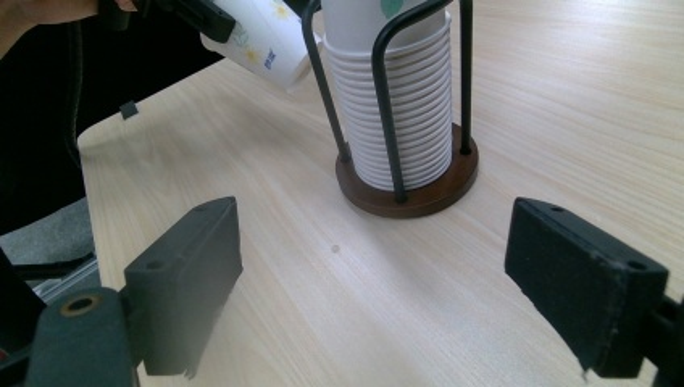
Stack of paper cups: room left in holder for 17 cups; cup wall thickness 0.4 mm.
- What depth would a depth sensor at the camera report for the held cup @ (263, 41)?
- 264 mm
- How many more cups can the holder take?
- The holder has room for 17 more cups.
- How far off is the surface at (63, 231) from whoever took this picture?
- 1299 mm
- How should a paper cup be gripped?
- Gently, without crushing it.
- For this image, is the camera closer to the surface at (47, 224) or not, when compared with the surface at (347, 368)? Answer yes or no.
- no
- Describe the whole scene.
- A stack of white paper cups stands in a black-barred holder with a round brown base on a light wood table. At the upper left, another white cup with a floral print is held tilted by a dark gripper, with part of a hand nearby. Two dark gripper jaws reach in from the lower left and right edges.
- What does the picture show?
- A gripper's view of a light wood table with a stack of paper cups in a holder and another cup held off to the side.
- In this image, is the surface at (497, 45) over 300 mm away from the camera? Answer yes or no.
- yes
